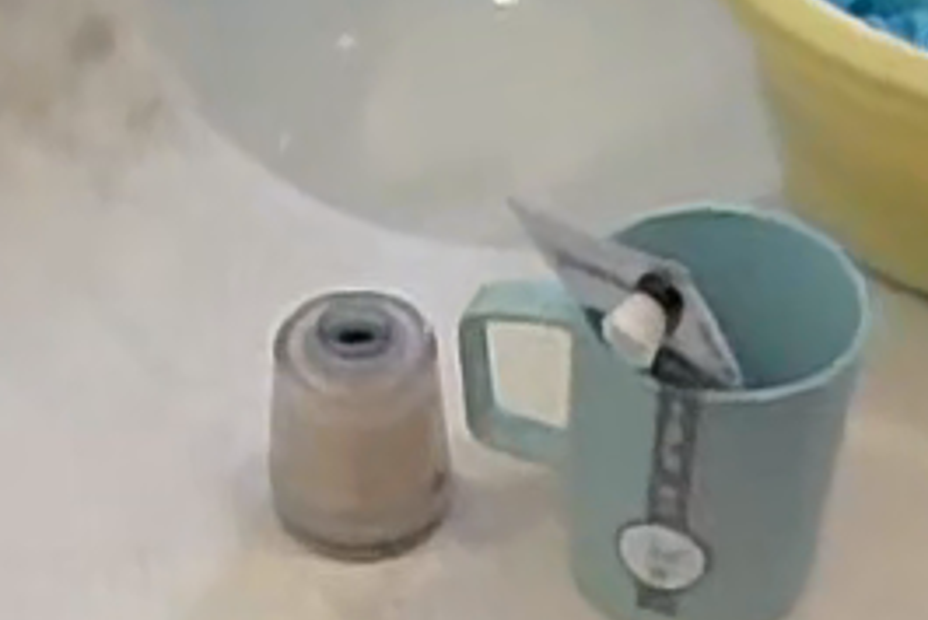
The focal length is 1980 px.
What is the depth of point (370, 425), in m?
0.575
